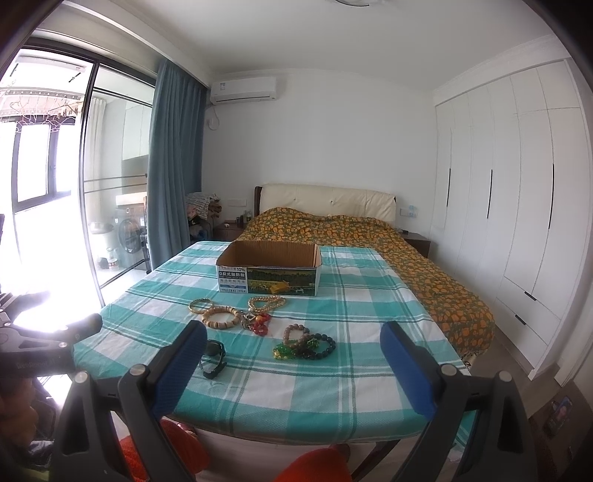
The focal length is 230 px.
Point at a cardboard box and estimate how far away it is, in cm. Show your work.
Pixel: (281, 268)
Endpoints: (216, 265), (320, 270)
Size in pixels = sqrt((320 - 216)^2 + (270 - 265)^2) = 104 px
Real size ≈ 28.2 cm
Distance from the camera = focal length * real size / size in pixels = 230 * 28.2 / 104 = 62.4 cm
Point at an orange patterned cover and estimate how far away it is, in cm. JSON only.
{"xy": [462, 315], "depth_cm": 94.7}
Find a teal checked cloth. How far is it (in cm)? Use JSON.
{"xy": [347, 395], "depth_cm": 30.5}
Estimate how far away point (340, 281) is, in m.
0.711
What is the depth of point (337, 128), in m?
2.476
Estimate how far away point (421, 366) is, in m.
0.074
